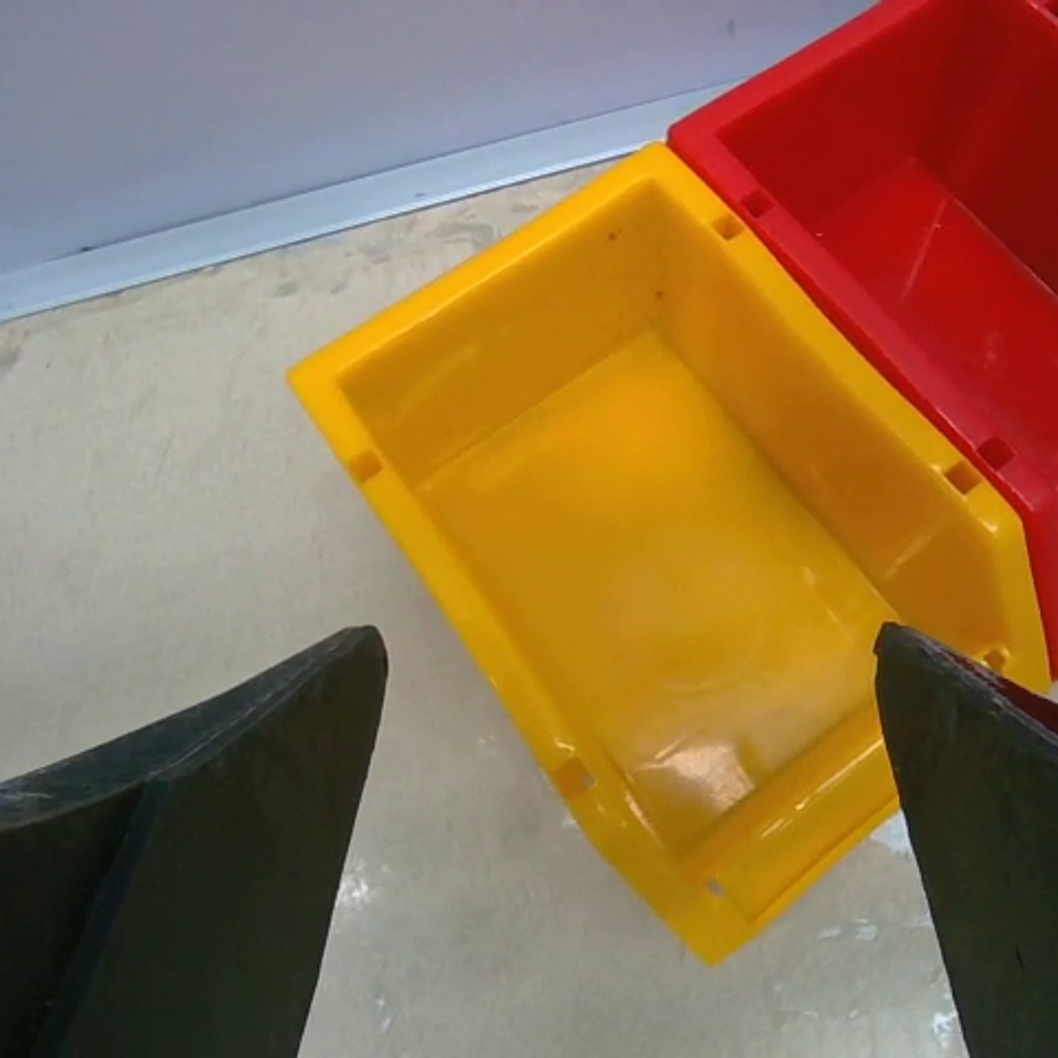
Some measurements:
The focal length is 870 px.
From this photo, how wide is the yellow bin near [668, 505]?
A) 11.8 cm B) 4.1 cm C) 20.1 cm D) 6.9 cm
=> A
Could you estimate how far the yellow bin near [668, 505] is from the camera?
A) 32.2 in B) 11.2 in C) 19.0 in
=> B
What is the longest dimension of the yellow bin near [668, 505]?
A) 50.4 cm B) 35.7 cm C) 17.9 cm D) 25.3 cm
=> C
